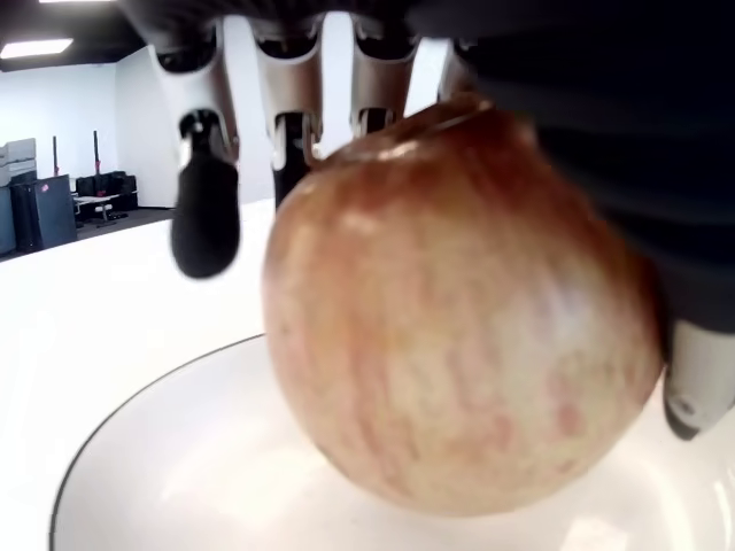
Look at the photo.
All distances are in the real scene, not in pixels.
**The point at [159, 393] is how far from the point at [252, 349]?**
0.040 m

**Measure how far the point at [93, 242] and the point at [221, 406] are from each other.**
0.576 m

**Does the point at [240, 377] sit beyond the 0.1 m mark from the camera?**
Yes

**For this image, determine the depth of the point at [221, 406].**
0.142 m

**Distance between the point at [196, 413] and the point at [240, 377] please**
0.023 m

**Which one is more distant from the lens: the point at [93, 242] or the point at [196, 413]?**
The point at [93, 242]

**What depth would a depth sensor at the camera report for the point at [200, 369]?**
0.148 m

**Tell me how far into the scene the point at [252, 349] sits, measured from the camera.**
0.164 m

